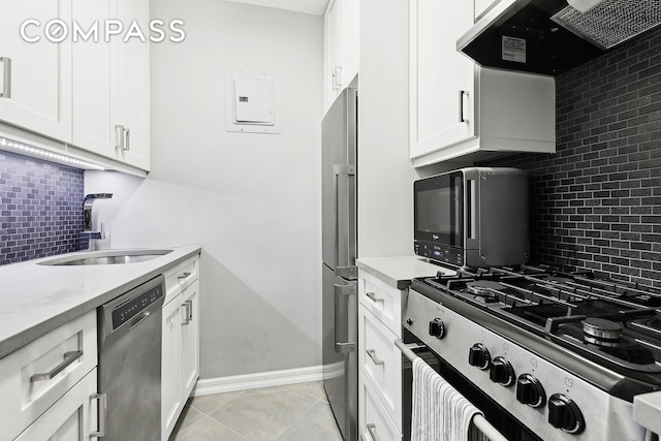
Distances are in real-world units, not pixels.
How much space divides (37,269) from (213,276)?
106 centimetres

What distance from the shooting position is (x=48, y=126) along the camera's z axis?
46.4 inches

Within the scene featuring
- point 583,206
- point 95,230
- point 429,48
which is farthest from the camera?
point 95,230

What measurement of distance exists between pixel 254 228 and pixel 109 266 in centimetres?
108

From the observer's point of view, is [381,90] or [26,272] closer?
[26,272]

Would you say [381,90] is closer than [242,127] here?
Yes

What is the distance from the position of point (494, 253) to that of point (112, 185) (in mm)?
2199

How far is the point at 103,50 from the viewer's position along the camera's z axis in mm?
1600

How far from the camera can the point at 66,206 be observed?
194 cm

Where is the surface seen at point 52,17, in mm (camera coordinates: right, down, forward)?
(-986, -721, 1224)

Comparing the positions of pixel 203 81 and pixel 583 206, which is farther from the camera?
pixel 203 81

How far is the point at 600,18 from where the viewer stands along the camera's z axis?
97 centimetres

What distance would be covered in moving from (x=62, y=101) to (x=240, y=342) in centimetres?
172

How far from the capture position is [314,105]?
2.47 meters

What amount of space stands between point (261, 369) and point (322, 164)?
58.0 inches

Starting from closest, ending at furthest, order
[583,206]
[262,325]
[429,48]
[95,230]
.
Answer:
[583,206] → [429,48] → [95,230] → [262,325]

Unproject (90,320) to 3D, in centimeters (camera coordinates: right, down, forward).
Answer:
(-64, 27, 92)

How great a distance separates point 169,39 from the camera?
2252mm

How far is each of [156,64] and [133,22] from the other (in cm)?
32

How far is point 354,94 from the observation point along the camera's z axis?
1.70 metres

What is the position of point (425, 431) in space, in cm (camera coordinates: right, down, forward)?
(24, 53, 87)

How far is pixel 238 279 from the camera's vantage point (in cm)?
237

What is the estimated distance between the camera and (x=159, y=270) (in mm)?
1428
